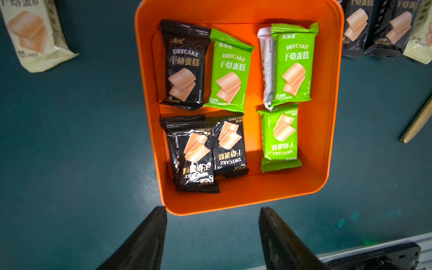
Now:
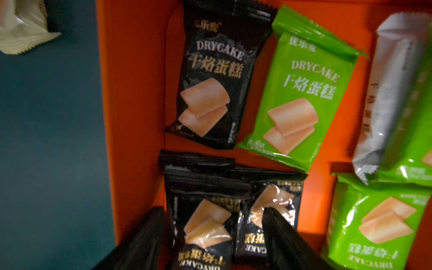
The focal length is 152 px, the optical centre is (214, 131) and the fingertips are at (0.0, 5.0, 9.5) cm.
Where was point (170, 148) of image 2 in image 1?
[164, 116]
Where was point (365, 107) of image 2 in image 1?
[262, 73]
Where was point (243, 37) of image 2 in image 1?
[196, 45]
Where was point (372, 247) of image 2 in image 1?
[281, 143]
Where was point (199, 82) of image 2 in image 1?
[177, 71]
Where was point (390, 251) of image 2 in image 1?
[289, 143]
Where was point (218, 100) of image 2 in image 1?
[189, 79]
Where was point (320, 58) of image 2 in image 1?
[235, 51]
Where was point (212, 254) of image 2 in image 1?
[202, 165]
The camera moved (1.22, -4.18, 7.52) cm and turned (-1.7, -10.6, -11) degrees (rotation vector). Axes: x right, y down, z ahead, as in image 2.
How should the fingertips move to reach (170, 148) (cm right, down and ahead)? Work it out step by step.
In image 1: (164, 116)
Lens distortion: small
Without the rotation = (164, 116) rotated by (1.7, 10.6, 11) degrees = (197, 106)
Parallax in y = 106 - 148 = -42 px
Pixels from centre = 106 - 131 = -25 px
Depth = (focal length · move down - pixels from centre · move ahead) / parallax = (152 · (-4.18) - (-25) · 7.52) / (-42) = (-635.36 - (-188)) / (-42) = -447.36 / (-42) = 10.7 cm
Right of the camera = (x - centre x) · depth / focal length = (170 - 214) · 10.7 / 152 = -3.1 cm
Down from the camera = (y - centre y) · depth / focal length = (148 - 131) · 10.7 / 152 = 1.2 cm
Offset = (right, down, depth) - fingertips = (-3.1, 1.2, 10.7) - (0.0, 5.0, 9.5) = (-3.1, -3.8, 1.2) cm
Between the fingers? no
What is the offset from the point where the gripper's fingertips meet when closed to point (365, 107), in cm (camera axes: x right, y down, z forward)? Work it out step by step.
In image 1: (262, 73)
Lens distortion: small
Without the rotation = (262, 73) rotated by (1.7, 10.6, 11) degrees = (308, 77)
Parallax in x = 308 - 365 = -57 px
Pixels from centre = 308 - 214 = 94 px
Depth = (focal length · move right - pixels from centre · move ahead) / parallax = (152 · 1.22 - 94 · 7.52) / (-57) = (185.44 - 706.88) / (-57) = -521.44 / (-57) = 9.1 cm
Right of the camera = (x - centre x) · depth / focal length = (365 - 214) · 9.1 / 152 = 9.0 cm
Down from the camera = (y - centre y) · depth / focal length = (107 - 131) · 9.1 / 152 = -1.4 cm
Offset = (right, down, depth) - fingertips = (9.0, -1.4, 9.1) - (0.0, 5.0, 9.5) = (9.0, -6.4, -0.4) cm
Between the fingers? no
